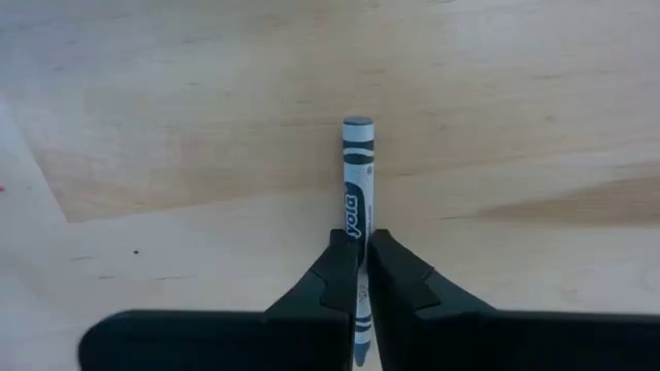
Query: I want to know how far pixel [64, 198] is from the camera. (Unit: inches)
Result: The depth is 4.2 inches.
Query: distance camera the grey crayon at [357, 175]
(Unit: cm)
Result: About 9.5 centimeters.
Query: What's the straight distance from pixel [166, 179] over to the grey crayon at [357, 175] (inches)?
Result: Just about 2.3 inches.
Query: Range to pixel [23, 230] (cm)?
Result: Looks like 11.3 centimeters.
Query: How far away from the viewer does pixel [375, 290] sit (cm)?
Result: 8.4 centimeters.
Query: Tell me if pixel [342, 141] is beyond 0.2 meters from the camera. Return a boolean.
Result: False
